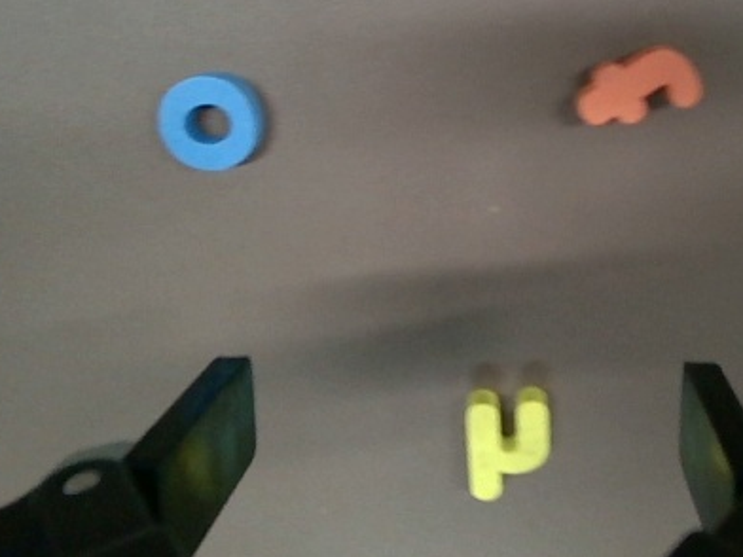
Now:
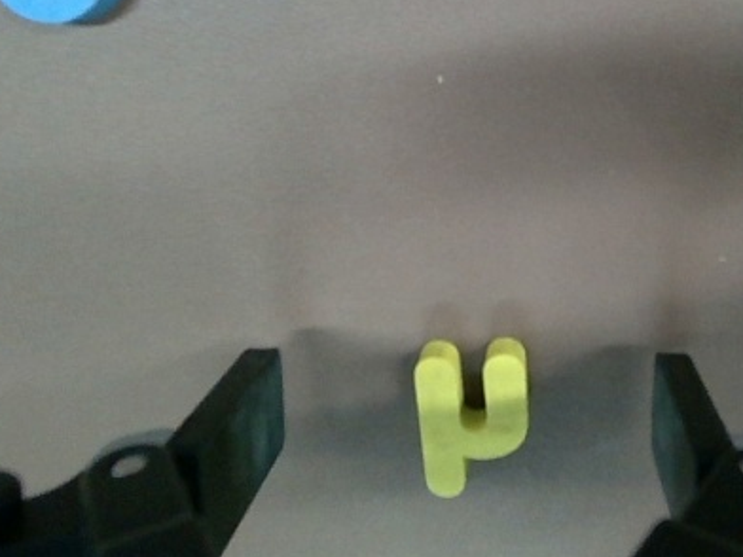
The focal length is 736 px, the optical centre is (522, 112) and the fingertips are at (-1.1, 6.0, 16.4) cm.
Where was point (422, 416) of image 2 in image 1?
[469, 443]
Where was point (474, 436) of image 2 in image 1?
[508, 457]
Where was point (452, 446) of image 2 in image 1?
[490, 464]
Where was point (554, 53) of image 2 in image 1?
[580, 196]
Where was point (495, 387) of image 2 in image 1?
[525, 422]
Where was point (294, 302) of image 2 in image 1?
[364, 360]
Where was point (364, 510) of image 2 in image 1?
[419, 512]
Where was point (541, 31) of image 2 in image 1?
[571, 181]
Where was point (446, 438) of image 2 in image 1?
[486, 459]
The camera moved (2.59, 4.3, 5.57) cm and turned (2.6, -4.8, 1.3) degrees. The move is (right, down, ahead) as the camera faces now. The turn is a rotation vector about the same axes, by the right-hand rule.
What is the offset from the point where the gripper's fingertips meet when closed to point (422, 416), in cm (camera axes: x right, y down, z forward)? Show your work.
In image 1: (469, 443)
Lens distortion: small
Without the rotation = (469, 443) rotated by (-2.6, 4.8, -1.3) degrees = (538, 484)
Parallax in x = 538 - 422 = 116 px
Pixels from centre = 538 - 522 = 16 px
Depth = (focal length * move right - pixels from centre * move ahead) / parallax = (736 * 2.59 - 16 * 5.57) / 116 = (1906.24 - 89.12) / 116 = 1817.12 / 116 = 15.7 cm
Right of the camera = (x - centre x) * depth / focal length = (422 - 522) * 15.7 / 736 = -2.1 cm
Down from the camera = (y - centre y) * depth / focal length = (416 - 112) * 15.7 / 736 = 6.5 cm
Offset = (right, down, depth) - fingertips = (-2.1, 6.5, 15.7) - (-1.1, 6.0, 16.4) = (-1.0, 0.5, -0.7) cm
Would the fingertips close on that exact spot? yes
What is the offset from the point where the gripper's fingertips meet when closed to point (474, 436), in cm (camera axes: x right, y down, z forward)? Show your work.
In image 1: (508, 457)
Lens distortion: small
Without the rotation = (508, 457) rotated by (-2.6, 4.8, -1.3) degrees = (579, 499)
Parallax in x = 579 - 474 = 105 px
Pixels from centre = 579 - 522 = 57 px
Depth = (focal length * move right - pixels from centre * move ahead) / parallax = (736 * 2.59 - 57 * 5.57) / 105 = (1906.24 - 317.49) / 105 = 1588.75 / 105 = 15.1 cm
Right of the camera = (x - centre x) * depth / focal length = (474 - 522) * 15.1 / 736 = -1.0 cm
Down from the camera = (y - centre y) * depth / focal length = (436 - 112) * 15.1 / 736 = 6.6 cm
Offset = (right, down, depth) - fingertips = (-1.0, 6.6, 15.1) - (-1.1, 6.0, 16.4) = (0.1, 0.6, -1.3) cm
Would the fingertips close on that exact spot? yes
